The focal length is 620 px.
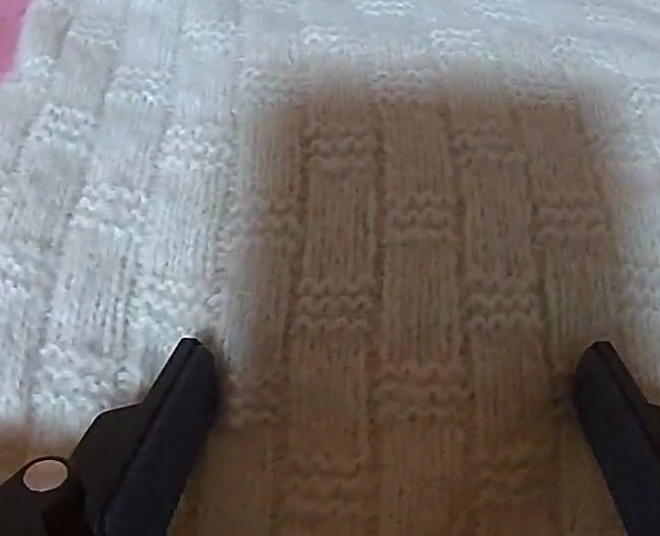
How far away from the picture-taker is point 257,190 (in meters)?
0.142

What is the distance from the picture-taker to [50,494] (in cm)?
7.9

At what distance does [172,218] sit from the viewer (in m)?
0.138

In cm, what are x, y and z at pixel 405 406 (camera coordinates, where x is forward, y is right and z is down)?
(12.1, 1.5, 2.7)

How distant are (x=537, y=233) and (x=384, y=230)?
0.116 ft

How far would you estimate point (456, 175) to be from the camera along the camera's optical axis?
0.145 metres

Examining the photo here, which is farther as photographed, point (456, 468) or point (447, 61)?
point (447, 61)

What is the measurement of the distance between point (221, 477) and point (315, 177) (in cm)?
7.1

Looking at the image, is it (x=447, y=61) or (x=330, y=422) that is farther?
(x=447, y=61)

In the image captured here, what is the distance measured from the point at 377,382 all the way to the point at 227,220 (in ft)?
0.160

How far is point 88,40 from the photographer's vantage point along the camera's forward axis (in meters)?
0.162

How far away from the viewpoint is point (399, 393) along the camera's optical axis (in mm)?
122

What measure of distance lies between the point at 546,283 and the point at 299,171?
62 millimetres

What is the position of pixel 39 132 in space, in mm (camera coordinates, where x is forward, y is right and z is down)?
(145, -75, -32)

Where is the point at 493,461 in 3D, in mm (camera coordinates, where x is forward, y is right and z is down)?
(115, 31, 38)

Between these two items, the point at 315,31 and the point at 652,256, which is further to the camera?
the point at 315,31

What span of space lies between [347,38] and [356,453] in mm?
110

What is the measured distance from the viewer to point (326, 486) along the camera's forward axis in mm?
114

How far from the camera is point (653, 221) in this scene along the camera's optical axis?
13.7cm

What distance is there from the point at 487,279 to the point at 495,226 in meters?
0.014

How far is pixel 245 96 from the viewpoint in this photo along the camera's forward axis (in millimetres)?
154
